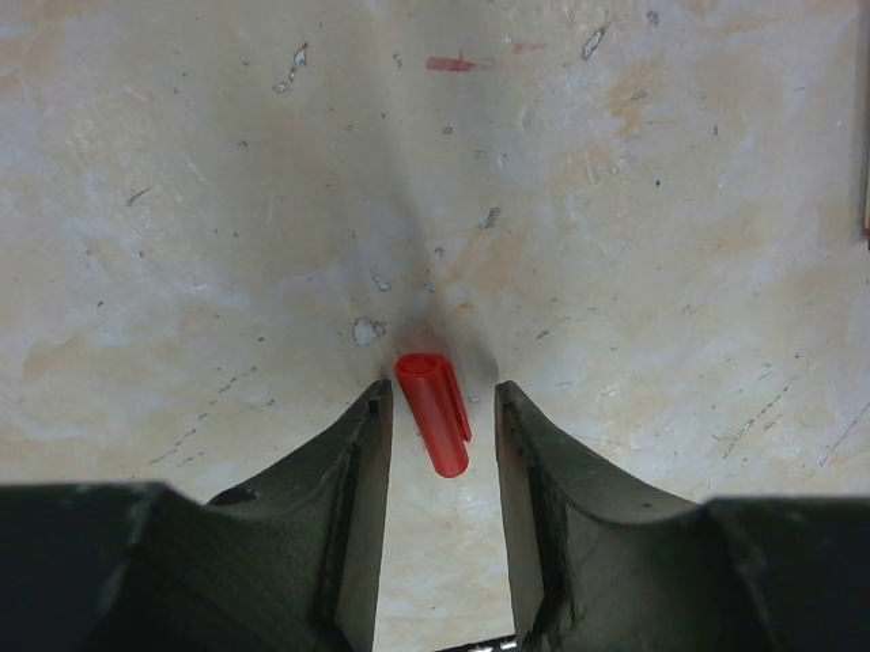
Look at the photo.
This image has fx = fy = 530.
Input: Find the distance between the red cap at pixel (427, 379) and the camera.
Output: about 0.14m
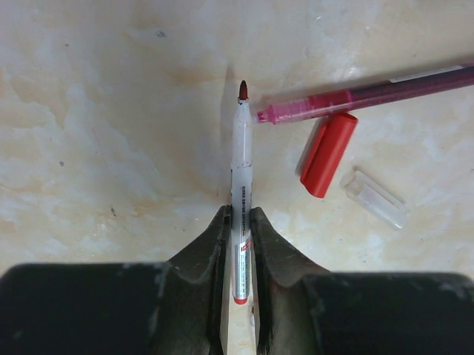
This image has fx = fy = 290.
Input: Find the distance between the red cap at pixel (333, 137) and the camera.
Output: about 0.13m
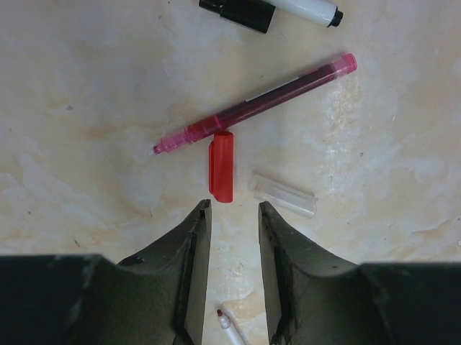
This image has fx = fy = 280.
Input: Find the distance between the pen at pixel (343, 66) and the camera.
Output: about 0.14m
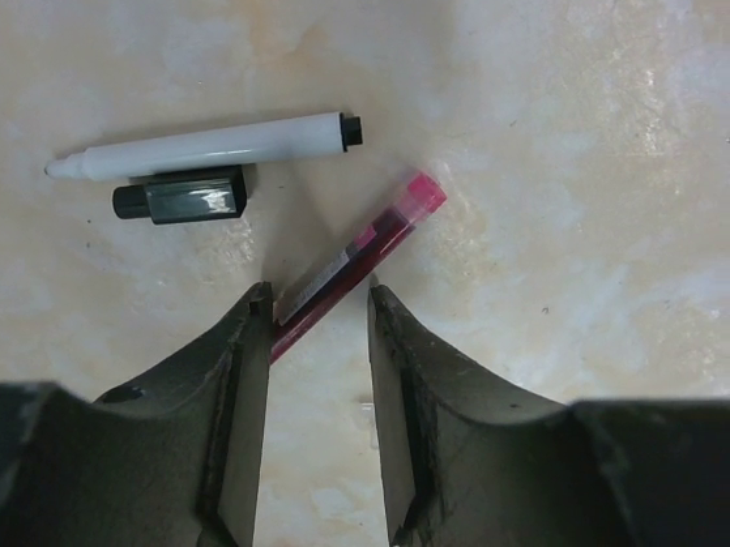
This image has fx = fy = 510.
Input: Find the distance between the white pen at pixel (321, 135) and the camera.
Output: about 0.12m
